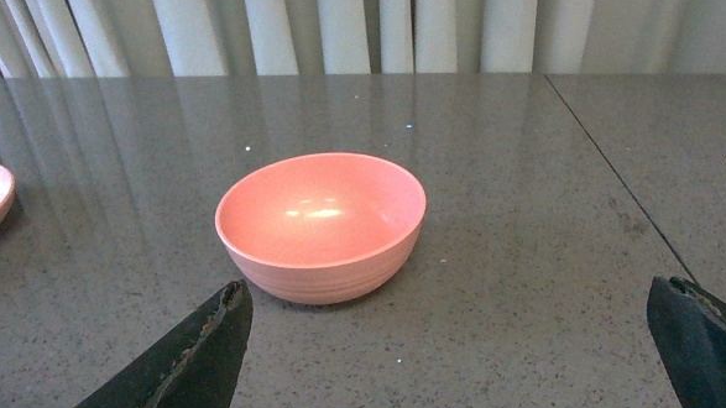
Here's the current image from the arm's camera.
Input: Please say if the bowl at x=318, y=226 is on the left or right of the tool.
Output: Left
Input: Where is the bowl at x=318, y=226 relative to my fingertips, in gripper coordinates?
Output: 2.7 inches to the left; 6.2 inches down; 9.5 inches forward
